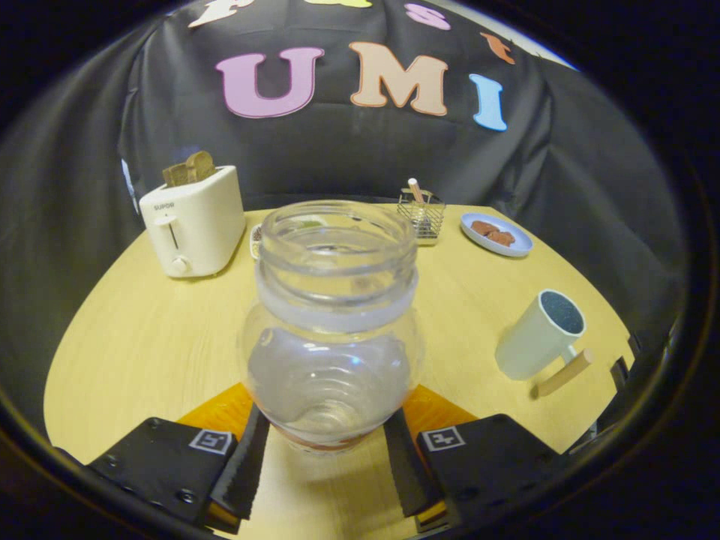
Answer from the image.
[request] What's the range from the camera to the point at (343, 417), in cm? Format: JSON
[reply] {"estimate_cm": 7.5}
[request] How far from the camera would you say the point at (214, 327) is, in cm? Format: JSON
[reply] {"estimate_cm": 26.7}
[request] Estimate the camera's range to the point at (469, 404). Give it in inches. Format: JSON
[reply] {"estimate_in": 8.1}
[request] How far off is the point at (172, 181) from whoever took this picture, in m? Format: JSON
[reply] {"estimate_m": 0.286}
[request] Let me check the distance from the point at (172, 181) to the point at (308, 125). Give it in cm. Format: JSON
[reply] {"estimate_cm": 46.8}
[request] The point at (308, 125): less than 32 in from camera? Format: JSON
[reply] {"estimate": true}
